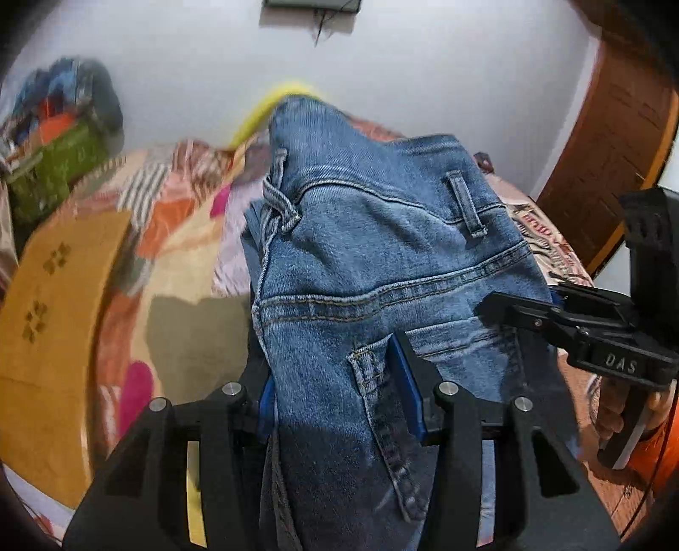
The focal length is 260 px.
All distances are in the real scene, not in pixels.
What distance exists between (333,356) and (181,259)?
0.314 metres

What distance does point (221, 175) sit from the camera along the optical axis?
58.9cm

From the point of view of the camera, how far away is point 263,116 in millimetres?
1041

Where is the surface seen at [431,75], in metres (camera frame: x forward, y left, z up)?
(1.008, -0.476, 1.035)

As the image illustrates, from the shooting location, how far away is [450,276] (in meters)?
0.143

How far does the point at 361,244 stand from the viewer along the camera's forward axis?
118 mm

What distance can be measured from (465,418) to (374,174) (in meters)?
0.120

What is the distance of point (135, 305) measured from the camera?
321 mm

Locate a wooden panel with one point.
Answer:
[46, 321]

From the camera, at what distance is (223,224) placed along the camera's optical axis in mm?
347

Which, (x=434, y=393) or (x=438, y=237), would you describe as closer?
(x=434, y=393)

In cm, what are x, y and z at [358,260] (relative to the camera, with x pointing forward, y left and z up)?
(11.5, -0.8, 0.6)

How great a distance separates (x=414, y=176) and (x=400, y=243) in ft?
0.181

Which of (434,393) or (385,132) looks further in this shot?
(385,132)

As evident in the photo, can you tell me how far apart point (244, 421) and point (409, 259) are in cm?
10.6

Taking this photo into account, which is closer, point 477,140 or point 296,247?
point 296,247

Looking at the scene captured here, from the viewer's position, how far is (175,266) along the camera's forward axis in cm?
30.8

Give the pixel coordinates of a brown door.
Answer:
[611, 140]

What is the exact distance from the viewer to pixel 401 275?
5.00 inches
